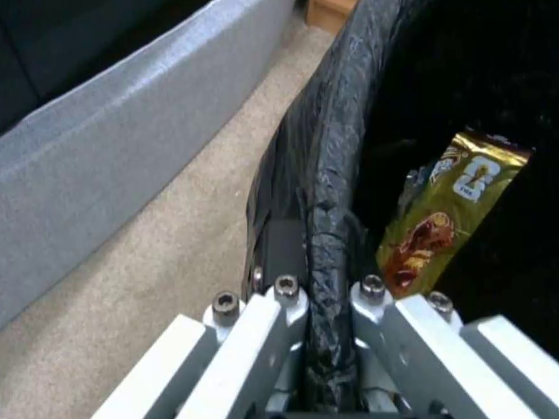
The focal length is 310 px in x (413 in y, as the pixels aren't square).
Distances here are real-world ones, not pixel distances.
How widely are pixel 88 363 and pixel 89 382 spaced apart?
0.79 inches

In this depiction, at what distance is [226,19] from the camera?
1.691 feet

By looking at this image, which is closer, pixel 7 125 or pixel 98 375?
pixel 7 125

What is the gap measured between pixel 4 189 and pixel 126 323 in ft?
0.63

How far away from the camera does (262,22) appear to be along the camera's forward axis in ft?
2.03

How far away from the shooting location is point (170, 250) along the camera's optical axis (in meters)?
0.50

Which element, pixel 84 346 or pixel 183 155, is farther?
pixel 183 155

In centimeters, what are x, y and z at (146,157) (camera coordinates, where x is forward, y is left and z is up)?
(47.8, 20.8, 6.2)

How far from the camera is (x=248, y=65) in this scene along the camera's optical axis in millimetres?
619

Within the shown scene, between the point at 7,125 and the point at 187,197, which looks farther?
the point at 187,197

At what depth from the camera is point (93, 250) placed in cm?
47.2

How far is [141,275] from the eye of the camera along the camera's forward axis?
0.47m

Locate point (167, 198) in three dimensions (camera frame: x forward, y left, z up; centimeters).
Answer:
(54.3, 19.8, 1.5)

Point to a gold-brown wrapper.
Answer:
[448, 214]

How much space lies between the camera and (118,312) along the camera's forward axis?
44.0 cm

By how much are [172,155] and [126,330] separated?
22.4cm

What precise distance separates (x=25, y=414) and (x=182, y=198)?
303 millimetres

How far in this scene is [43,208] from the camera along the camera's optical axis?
0.38 metres
